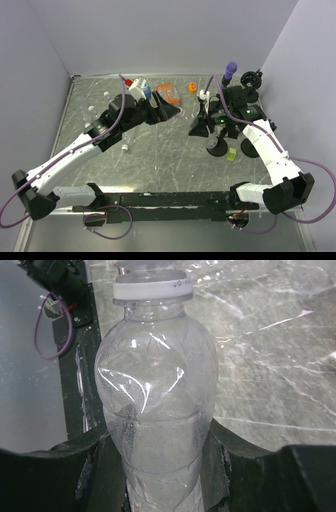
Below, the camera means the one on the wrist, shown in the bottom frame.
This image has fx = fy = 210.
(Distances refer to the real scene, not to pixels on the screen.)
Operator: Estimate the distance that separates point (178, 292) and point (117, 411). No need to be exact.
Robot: 5 cm
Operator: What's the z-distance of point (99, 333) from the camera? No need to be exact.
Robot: 49 cm
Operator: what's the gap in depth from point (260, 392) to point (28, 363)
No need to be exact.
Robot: 15 cm
